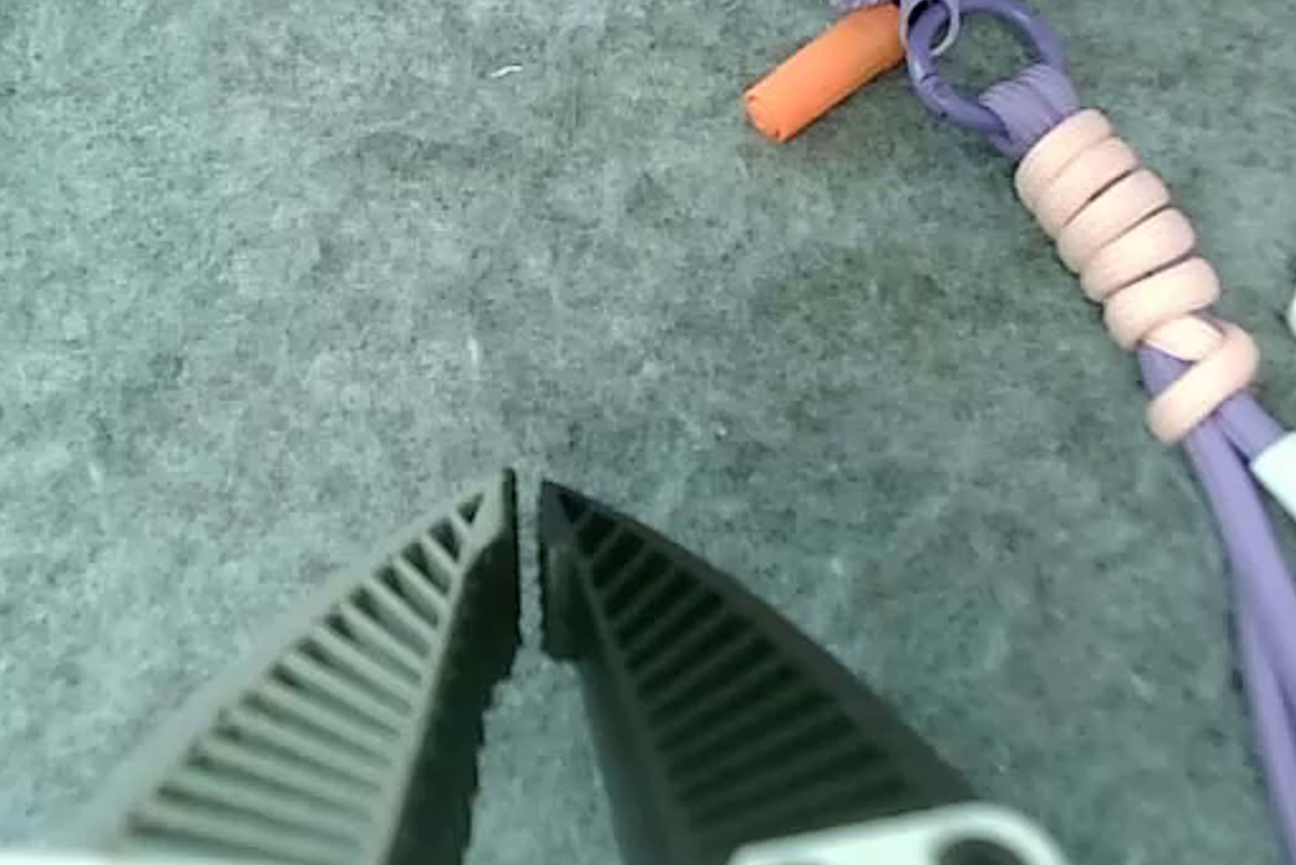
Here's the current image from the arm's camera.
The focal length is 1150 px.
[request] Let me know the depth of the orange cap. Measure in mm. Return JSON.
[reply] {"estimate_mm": 172}
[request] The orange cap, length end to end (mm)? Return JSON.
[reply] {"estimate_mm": 25}
